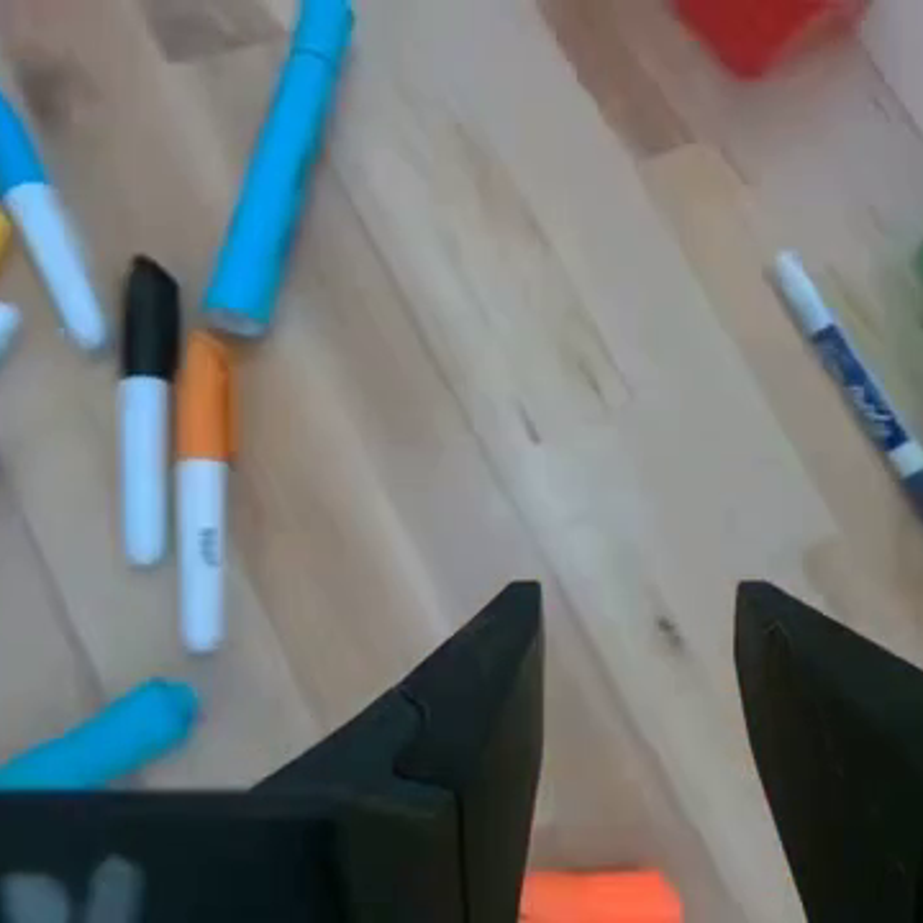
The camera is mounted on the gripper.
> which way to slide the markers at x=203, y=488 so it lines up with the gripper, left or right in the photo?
Right.
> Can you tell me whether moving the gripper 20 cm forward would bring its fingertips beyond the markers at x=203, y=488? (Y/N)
Y.
